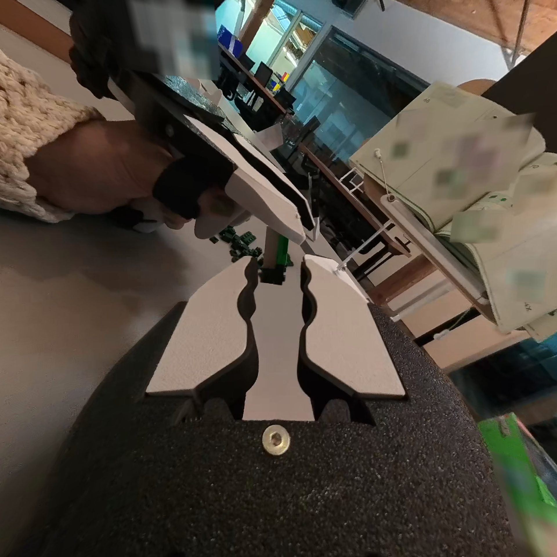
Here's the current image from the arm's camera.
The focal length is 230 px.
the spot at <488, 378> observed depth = 292.9 cm.
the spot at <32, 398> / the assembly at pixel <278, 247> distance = 14.1 cm.
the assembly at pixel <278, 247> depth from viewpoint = 16.0 cm.
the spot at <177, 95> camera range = 12.8 cm.
